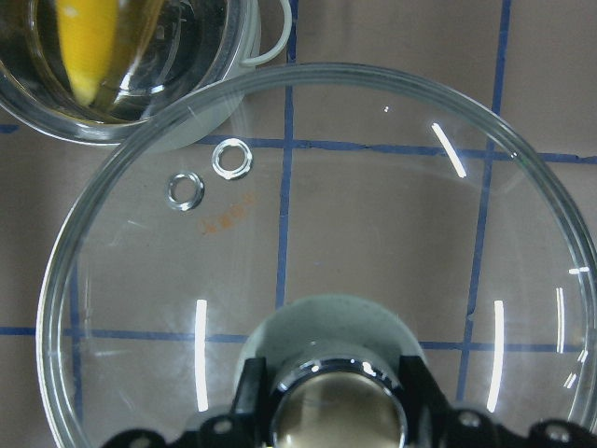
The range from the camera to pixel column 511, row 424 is 55.4 cm.
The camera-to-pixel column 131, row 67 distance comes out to 43.8 cm.
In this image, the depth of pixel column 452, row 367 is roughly 54.2 cm.
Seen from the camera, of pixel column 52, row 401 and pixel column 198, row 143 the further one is pixel column 198, row 143.
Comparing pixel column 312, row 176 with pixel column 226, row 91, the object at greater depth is pixel column 312, row 176.
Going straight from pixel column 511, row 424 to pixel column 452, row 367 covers 11.3 cm.
